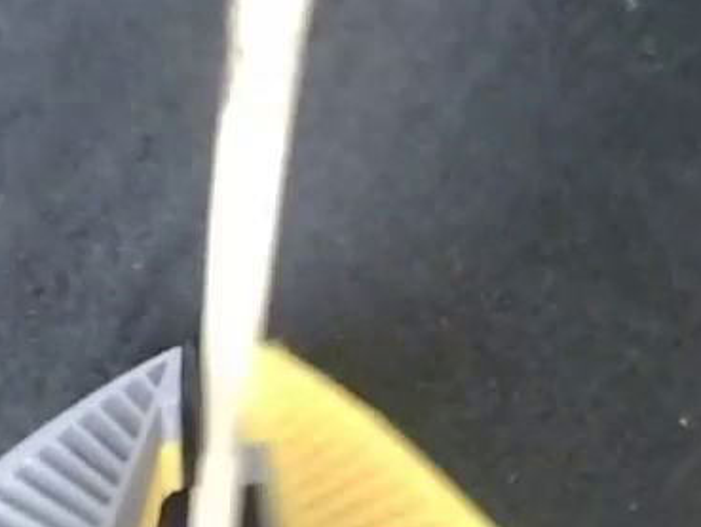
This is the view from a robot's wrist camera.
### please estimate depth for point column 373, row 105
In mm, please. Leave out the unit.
130

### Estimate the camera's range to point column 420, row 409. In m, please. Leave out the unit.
0.143

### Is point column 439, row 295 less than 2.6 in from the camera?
No.

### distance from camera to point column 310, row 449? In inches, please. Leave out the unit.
4.3

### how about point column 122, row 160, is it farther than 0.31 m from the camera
No.

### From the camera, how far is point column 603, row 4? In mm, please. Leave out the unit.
131

